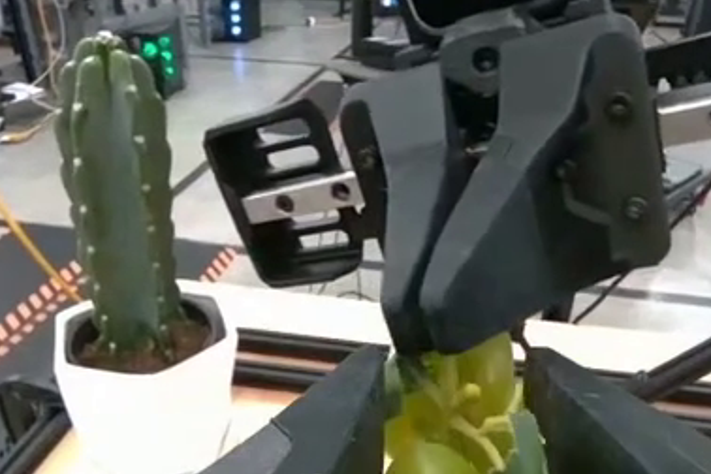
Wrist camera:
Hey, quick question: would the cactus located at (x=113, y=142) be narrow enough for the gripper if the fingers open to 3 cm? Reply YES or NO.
NO

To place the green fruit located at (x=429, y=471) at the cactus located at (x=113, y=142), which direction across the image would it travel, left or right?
left

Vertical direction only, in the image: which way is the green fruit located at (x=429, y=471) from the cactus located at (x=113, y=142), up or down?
down

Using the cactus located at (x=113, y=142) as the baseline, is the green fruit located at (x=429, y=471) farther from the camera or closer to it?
closer

